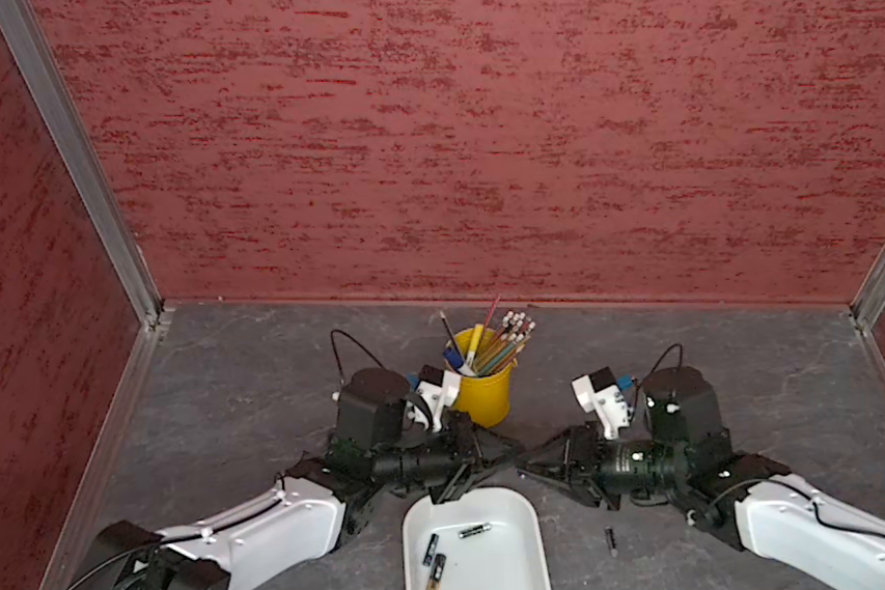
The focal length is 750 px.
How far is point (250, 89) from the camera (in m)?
0.969
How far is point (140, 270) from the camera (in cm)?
119.3
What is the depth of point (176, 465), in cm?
104.2
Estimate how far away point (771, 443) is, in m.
1.080
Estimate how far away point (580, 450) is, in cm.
78.2
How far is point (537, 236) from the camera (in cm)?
116.4
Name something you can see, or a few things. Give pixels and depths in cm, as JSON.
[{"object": "coloured pencils bundle", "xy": [494, 343], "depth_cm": 98.9}, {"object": "white oval storage tray", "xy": [475, 562], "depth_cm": 94.4}]
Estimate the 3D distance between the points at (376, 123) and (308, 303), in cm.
35.1
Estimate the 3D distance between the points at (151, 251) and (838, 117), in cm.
102.7
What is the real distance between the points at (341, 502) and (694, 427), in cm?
32.7
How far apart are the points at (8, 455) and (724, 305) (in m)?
1.074
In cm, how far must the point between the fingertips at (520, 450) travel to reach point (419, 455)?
13.6
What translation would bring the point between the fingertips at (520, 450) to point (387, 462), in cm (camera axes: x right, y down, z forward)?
-13.9, 0.3, -9.7
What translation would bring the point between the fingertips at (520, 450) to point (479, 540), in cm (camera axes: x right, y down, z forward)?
-4.5, 12.8, 11.8
